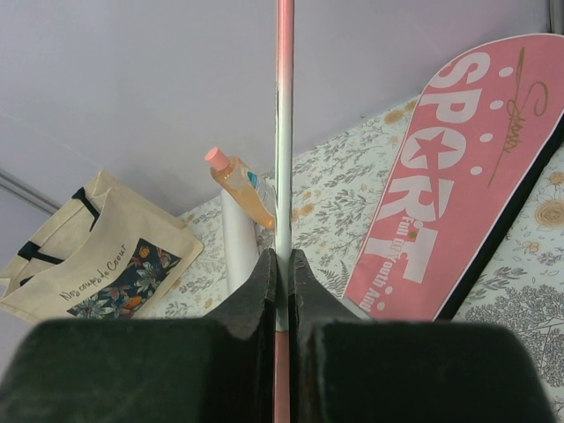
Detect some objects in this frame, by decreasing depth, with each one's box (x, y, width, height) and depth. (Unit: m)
- beige tote bag: [0, 171, 187, 126]; 0.778 m
- beige tote bag: [0, 187, 202, 136]; 0.698 m
- orange plastic bottle: [205, 147, 71, 82]; 0.645 m
- white cylinder: [220, 189, 39, 105]; 0.635 m
- pink racket cover: [345, 33, 219, 287]; 0.519 m

